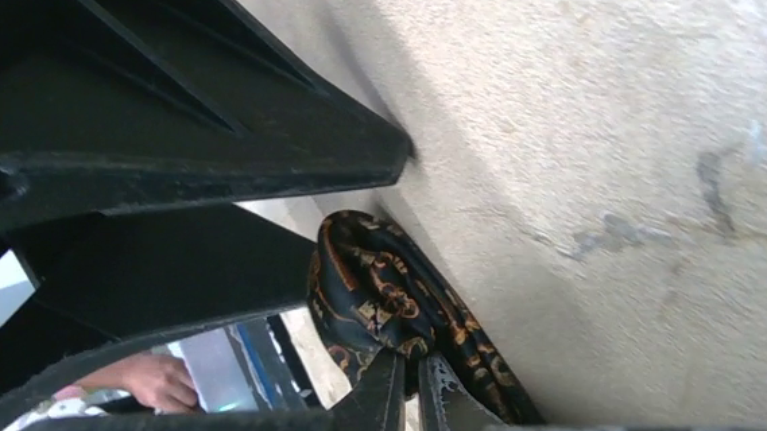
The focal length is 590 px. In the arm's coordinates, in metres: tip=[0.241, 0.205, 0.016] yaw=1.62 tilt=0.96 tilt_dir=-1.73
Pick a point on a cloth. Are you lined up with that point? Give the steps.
Cloth: pixel (386, 305)
Where the gripper would land if lowered vertically: (453, 331)
Offset right in the picture ≈ -0.006 m
Offset up in the picture ≈ 0.013 m
Picture right, in the arm's axes = (cos(yaw), sin(yaw)) = (cos(1.62), sin(1.62)) = (-0.049, 0.999)
Picture up, in the arm's axes = (-sin(yaw), cos(yaw)) = (-0.999, -0.049)
Move = offset right × picture right + offset up × picture up = -0.006 × (-0.049, 0.999) + 0.013 × (-0.999, -0.049) = (-0.013, -0.007) m
Goal = tip + move = (0.241, 0.205) + (-0.013, -0.007) = (0.228, 0.198) m
Length of the move = √((-0.013)² + (-0.007)²) = 0.015 m
Lined up (within 0.02 m)? 0.015 < 0.02, so yes
